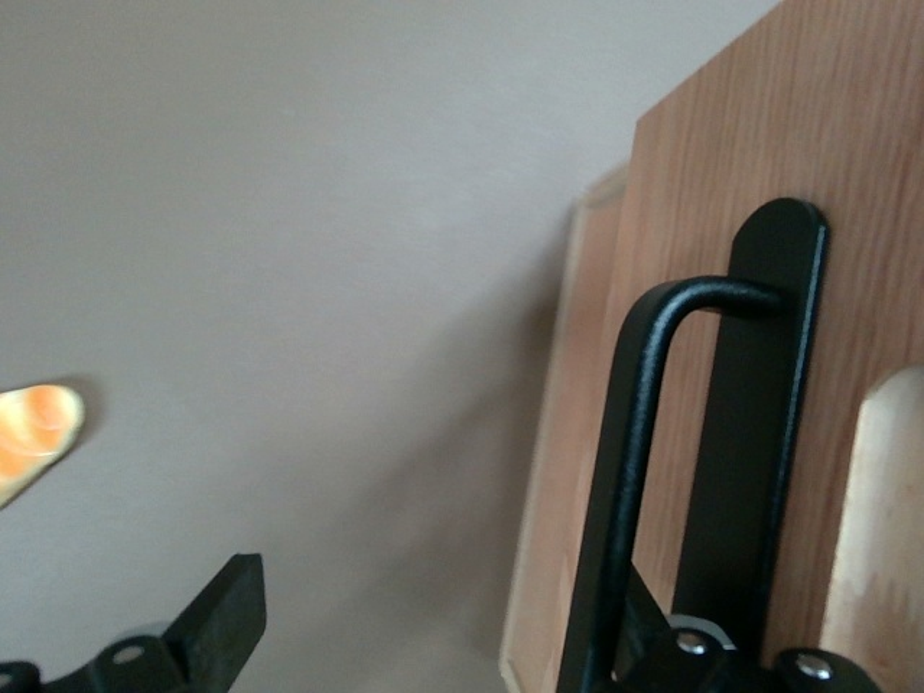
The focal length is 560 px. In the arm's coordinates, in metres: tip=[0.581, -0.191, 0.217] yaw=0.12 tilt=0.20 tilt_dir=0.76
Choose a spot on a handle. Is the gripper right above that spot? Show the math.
Handle: pixel (635, 432)
Where the gripper would land: (396, 422)
Gap right in the image ≈ 0.041 m
Gap up in the image ≈ 0.037 m
Image right, in the arm's axes = (cos(yaw), sin(yaw)) = (cos(0.12), sin(0.12)) = (0.993, 0.120)
Image up, in the arm's axes = (-sin(yaw), cos(yaw)) = (-0.120, 0.993)
Move = gap right · image right + gap up · image up = 0.041 · (0.993, 0.120) + 0.037 · (-0.120, 0.993) = (0.036, 0.042) m
Goal = tip + move = (0.581, -0.191) + (0.036, 0.042) = (0.617, -0.149) m
Length of the move = √(0.036² + 0.042²) = 0.055 m
Lined up (within 0.02 m)? 0.055 ≥ 0.02, so no
